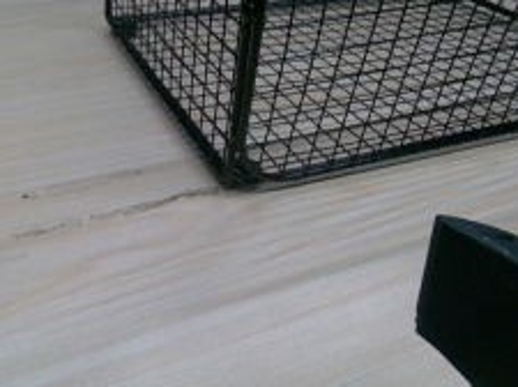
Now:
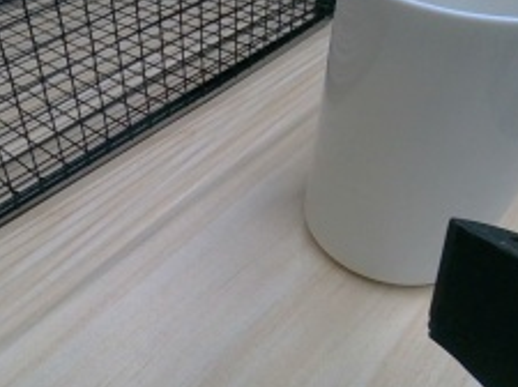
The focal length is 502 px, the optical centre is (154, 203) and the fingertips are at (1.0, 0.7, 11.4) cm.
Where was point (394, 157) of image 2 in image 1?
out of view
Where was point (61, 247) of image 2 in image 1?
[366, 217]
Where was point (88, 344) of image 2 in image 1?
[392, 303]
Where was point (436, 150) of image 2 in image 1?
out of view
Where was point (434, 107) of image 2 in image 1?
out of view
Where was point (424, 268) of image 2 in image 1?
out of view
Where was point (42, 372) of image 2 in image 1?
[352, 309]
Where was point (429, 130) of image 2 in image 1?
out of view
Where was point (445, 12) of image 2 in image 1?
out of view
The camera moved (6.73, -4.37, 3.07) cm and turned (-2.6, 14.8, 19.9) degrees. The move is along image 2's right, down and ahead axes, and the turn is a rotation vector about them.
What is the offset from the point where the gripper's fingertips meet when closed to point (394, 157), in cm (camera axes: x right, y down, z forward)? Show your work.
Match in image 1: out of view, so can't triangulate
Depth ≈ 14.4 cm
Right of the camera = (x − centre x) × depth / focal length = (394 − 154) × 14.4 / 502 = 6.9 cm
Down from the camera = (y − centre y) × depth / focal length = (157 − 203) × 14.4 / 502 = -1.3 cm
Offset = (right, down, depth) − fingertips = (6.9, -1.3, 14.4) − (1.0, 0.7, 11.4) = (5.9, -2.0, 3.0) cm
Between the fingers? no
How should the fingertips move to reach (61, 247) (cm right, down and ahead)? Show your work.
Match in image 1: (366, 217)
Lens distortion: small
With the camera's turn undone = (366, 217) rotated by (2.6, -14.8, -19.9) degrees = (217, 148)
Parallax in x = 217 − 61 = 156 px
Pixels from centre = 217 − 154 = 63 px
Depth = (focal length × move right − pixels from centre × move ahead) / parallax = (502 × 6.73 − 63 × 3.07) / 156 = (3378.46 − 193.41) / 156 = 3185.05 / 156 = 20.4 cm
Right of the camera = (x − centre x) × depth / focal length = (61 − 154) × 20.4 / 502 = -3.8 cm
Down from the camera = (y − centre y) × depth / focal length = (247 − 203) × 20.4 / 502 = 1.8 cm
Offset = (right, down, depth) − fingertips = (-3.8, 1.8, 20.4) − (1.0, 0.7, 11.4) = (-4.8, 1.1, 9.0) cm
Between the fingers? no
